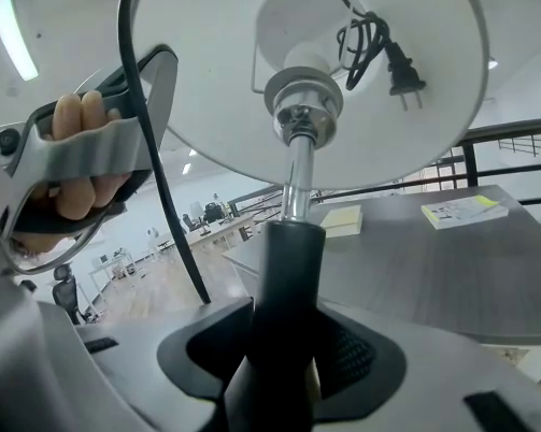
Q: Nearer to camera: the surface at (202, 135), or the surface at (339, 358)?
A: Between the surface at (202, 135) and the surface at (339, 358), the one that comes first in depth is the surface at (339, 358).
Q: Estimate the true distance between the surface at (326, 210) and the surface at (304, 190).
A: The straight-line distance between the surface at (326, 210) and the surface at (304, 190) is 96.1 centimeters.
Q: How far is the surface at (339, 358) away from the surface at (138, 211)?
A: Going straight from the surface at (339, 358) to the surface at (138, 211) covers 583.6 centimeters.
